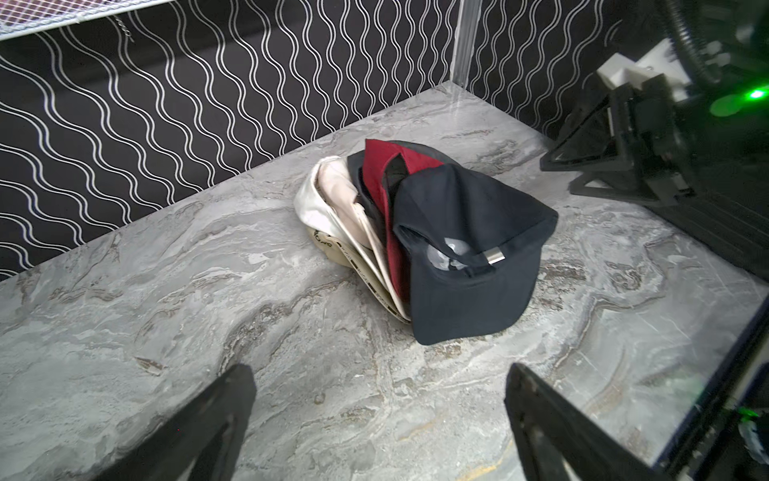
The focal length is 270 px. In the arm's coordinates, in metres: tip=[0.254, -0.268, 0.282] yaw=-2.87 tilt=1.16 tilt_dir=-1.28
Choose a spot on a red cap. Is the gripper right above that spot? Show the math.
Red cap: at (383, 151)
Spot straight below the gripper: (387, 437)
Gap right in the image ≈ 0.003 m
Gap up in the image ≈ 0.258 m
Image right, in the arm's axes = (cos(yaw), sin(yaw)) = (cos(-2.87), sin(-2.87)) = (-0.963, -0.268)
Image up, in the arm's axes = (-sin(yaw), cos(yaw)) = (0.268, -0.963)
Move = gap right · image right + gap up · image up = 0.003 · (-0.963, -0.268) + 0.258 · (0.268, -0.963) = (0.066, -0.249) m
New position = tip + move = (0.254, -0.268) + (0.066, -0.249) = (0.320, -0.517) m
Length of the move = √(0.066² + (-0.249)²) = 0.258 m
Lined up (within 0.02 m)? 0.258 ≥ 0.02, so no
